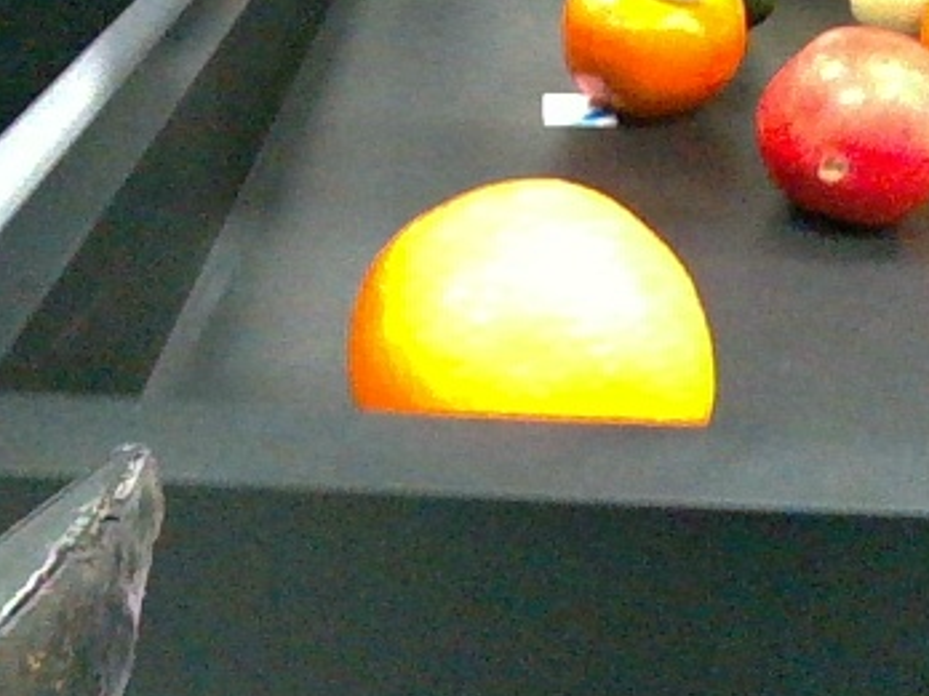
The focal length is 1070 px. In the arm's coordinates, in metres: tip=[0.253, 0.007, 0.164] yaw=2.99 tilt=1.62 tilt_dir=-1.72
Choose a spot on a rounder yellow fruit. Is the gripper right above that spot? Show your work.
Rounder yellow fruit: pixel (524, 300)
Where the gripper would land: below the image
Offset right in the image ≈ 0.002 m
Offset up in the image ≈ 0.134 m
Image right, in the arm's axes = (cos(yaw), sin(yaw)) = (cos(2.99), sin(2.99)) = (-0.989, 0.151)
Image up, in the arm's axes = (-sin(yaw), cos(yaw)) = (-0.151, -0.989)
Move = offset right × image right + offset up × image up = 0.002 × (-0.989, 0.151) + 0.134 × (-0.151, -0.989) = (-0.022, -0.132) m
Goal = tip + move = (0.253, 0.007) + (-0.022, -0.132) = (0.231, -0.125) m
Distance to move = √((-0.022)² + (-0.132)²) = 0.134 m
Lined up (within 0.02 m)? 0.134 ≥ 0.02, so no
